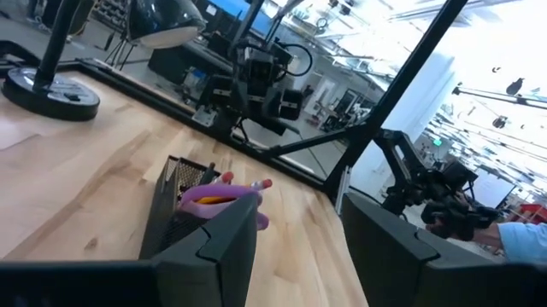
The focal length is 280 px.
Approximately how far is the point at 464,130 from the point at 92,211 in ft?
14.919

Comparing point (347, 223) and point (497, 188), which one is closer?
point (347, 223)

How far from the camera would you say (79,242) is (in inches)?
9.58

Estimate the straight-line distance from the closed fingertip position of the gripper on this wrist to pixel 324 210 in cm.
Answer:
49.1

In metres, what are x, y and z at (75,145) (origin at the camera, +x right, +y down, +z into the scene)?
(-0.263, -0.014, 0.361)

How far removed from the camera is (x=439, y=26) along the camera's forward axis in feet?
2.142

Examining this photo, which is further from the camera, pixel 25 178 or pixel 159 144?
pixel 159 144

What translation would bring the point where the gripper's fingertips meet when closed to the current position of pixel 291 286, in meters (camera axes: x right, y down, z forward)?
(0.009, 0.134, 0.214)

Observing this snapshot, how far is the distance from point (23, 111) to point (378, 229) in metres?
0.478

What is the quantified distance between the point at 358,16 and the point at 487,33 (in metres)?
1.660

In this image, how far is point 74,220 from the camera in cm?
25.8

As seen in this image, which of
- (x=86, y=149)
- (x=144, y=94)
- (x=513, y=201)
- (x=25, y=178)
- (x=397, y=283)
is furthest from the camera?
(x=513, y=201)

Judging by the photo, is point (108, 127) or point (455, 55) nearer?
point (108, 127)

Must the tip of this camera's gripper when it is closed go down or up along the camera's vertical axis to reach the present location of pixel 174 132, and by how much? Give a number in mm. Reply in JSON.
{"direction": "up", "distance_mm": 67}

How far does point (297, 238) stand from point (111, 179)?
26.7cm

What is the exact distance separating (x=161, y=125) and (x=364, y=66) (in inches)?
160.28

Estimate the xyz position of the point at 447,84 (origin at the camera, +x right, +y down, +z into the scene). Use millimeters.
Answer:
(2306, -964, 3688)

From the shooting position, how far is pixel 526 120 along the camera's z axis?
3.420 meters

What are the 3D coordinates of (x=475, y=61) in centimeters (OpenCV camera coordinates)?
(262.9, -124.8, 360.3)

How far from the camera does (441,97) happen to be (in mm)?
3709

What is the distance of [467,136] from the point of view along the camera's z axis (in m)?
3.795

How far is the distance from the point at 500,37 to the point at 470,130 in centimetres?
119.2

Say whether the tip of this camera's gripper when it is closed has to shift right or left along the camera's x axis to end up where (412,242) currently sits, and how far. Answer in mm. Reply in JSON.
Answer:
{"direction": "right", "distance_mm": 23}

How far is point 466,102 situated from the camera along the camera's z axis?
12.464 feet

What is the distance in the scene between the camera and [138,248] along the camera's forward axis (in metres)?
0.273

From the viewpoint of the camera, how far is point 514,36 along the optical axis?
10.972 ft

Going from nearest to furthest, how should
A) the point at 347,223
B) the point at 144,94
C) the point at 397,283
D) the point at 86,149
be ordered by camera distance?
1. the point at 397,283
2. the point at 347,223
3. the point at 86,149
4. the point at 144,94
